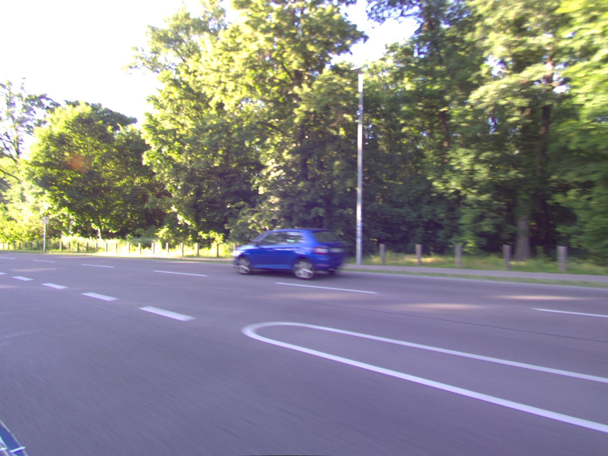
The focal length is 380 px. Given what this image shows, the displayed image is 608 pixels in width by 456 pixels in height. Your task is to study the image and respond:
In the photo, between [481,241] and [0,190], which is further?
[0,190]

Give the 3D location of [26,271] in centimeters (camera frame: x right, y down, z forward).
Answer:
(-1122, 171, 1486)

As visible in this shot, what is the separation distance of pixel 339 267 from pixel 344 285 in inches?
25.3

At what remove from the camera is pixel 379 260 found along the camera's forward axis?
10.3 meters

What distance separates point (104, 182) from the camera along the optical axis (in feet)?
106

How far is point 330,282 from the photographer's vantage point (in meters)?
9.96

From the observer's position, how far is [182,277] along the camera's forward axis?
11.5 meters

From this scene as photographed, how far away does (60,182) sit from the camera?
102 ft

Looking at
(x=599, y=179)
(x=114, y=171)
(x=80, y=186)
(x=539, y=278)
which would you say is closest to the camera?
(x=539, y=278)

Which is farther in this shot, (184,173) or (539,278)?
(184,173)

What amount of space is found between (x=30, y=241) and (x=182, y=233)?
2628cm

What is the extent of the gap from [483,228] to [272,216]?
1018cm

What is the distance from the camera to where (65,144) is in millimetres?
31197

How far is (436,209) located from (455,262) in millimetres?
4151

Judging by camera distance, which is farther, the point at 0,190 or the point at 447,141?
the point at 0,190

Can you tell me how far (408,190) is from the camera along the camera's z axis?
66.9ft

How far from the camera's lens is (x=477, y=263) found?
50.9 ft

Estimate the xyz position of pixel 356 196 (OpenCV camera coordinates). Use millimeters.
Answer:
(2785, -1650, 20339)

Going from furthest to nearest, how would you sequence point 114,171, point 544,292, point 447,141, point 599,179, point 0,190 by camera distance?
point 0,190 > point 114,171 > point 447,141 > point 599,179 > point 544,292

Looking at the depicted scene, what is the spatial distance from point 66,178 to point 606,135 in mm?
37533

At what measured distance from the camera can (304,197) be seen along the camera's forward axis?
1982cm

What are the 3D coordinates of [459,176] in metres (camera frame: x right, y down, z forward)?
(7.15, -2.29, 17.71)

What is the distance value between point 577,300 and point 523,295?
0.86 meters
